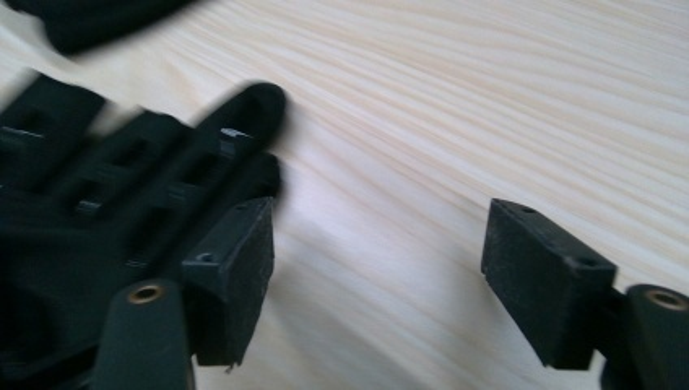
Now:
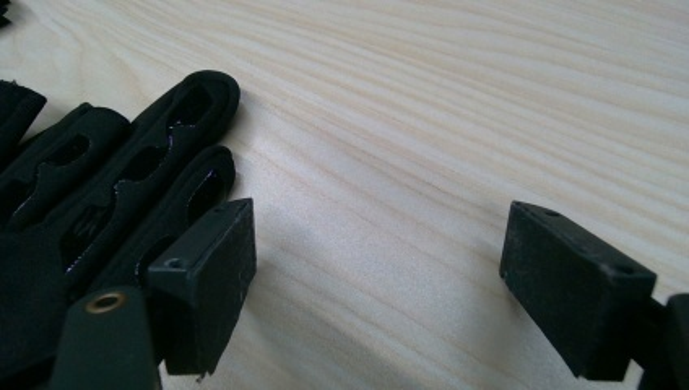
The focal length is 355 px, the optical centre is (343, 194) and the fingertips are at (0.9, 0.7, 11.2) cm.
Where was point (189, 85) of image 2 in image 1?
[245, 96]
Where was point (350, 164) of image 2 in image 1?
[375, 167]
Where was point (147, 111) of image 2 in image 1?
[207, 120]
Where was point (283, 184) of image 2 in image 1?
[319, 188]
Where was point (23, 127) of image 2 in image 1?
[83, 125]
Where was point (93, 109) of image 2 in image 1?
[151, 114]
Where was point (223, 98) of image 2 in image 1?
[273, 108]
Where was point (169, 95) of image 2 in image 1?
[228, 105]
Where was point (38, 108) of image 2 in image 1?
[96, 108]
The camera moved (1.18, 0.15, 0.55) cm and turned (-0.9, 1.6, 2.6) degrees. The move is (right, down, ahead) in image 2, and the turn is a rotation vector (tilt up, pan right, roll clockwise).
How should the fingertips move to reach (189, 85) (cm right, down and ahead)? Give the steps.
Match in image 1: (245, 96)
Lens distortion: small
With the camera's turn undone = (245, 96) rotated by (0.9, -1.6, -2.6) degrees = (229, 94)
Shift in x = 229 - 189 = 40 px
Pixels from centre = 229 - 343 = -114 px
Depth = (focal length * move right - pixels from centre * move ahead) / shift = (355 * 1.18 - (-114) * 0.55) / 40 = (418.9 - (-62.7)) / 40 = 481.6 / 40 = 12.0 cm
Right of the camera = (x - centre x) * depth / focal length = (189 - 343) * 12.0 / 355 = -5.2 cm
Down from the camera = (y - centre y) * depth / focal length = (85 - 194) * 12.0 / 355 = -3.7 cm
From the fingertips = (right, down, depth) - fingertips = (-5.2, -3.7, 12.0) - (0.9, 0.7, 11.2) = (-6.1, -4.4, 0.8) cm
Between the fingers? no
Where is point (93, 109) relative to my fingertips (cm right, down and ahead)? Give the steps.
Match in image 1: (151, 114)
Lens distortion: small
With the camera's turn undone = (151, 114) rotated by (0.9, -1.6, -2.6) degrees = (134, 116)
Shift in x = 134 - 93 = 41 px
Pixels from centre = 134 - 343 = -209 px
Depth = (focal length * move right - pixels from centre * move ahead) / shift = (355 * 1.18 - (-209) * 0.55) / 41 = (418.9 - (-114.95)) / 41 = 533.85 / 41 = 13.0 cm
Right of the camera ~ -9.3 cm
Down from the camera ~ -3.2 cm
From the fingertips = (right, down, depth) - fingertips = (-9.3, -3.2, 13.0) - (0.9, 0.7, 11.2) = (-10.2, -3.9, 1.8) cm
Between the fingers? no
